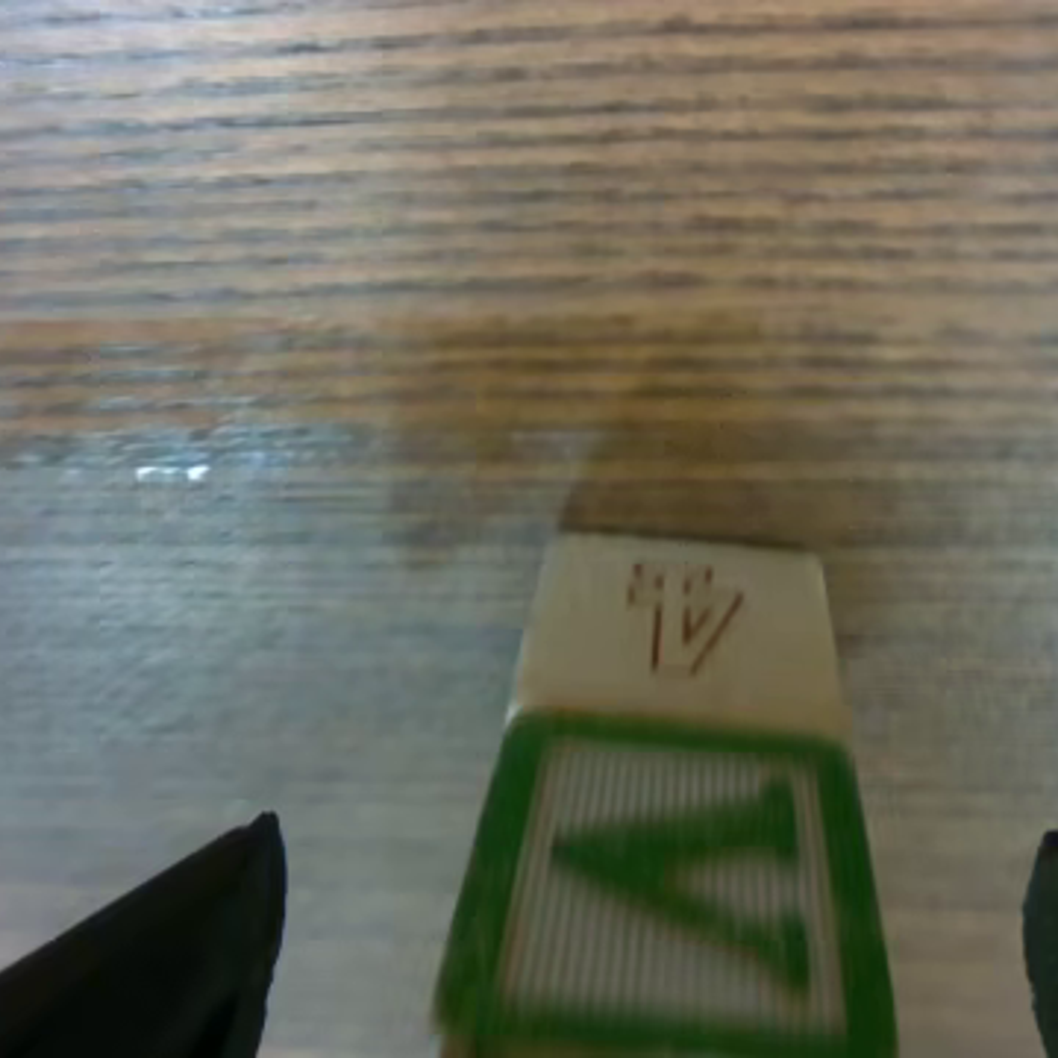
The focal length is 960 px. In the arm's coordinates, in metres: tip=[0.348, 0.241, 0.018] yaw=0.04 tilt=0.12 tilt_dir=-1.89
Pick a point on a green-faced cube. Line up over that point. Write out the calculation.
Green-faced cube: pixel (668, 912)
Going straight down, the gripper lands at: (665, 681)
Gap right in the image ≈ 0.002 m
Gap up in the image ≈ 0.022 m (as if seen from straight overhead; perspective puts the point's pixel below the landing spot)
Image right, in the arm's axes = (cos(yaw), sin(yaw)) = (cos(0.04), sin(0.04)) = (0.999, 0.040)
Image up, in the arm's axes = (-sin(yaw), cos(yaw)) = (-0.040, 0.999)
Move = gap right × image right + gap up × image up = 0.002 × (0.999, 0.040) + 0.022 × (-0.040, 0.999) = (0.001, 0.022) m
Target = tip + move = (0.348, 0.241) + (0.001, 0.022) = (0.349, 0.263) m
Length of the move = √(0.001² + 0.022²) = 0.022 m
Lined up before moving (within 0.02 m)? 0.022 ≥ 0.02, so no
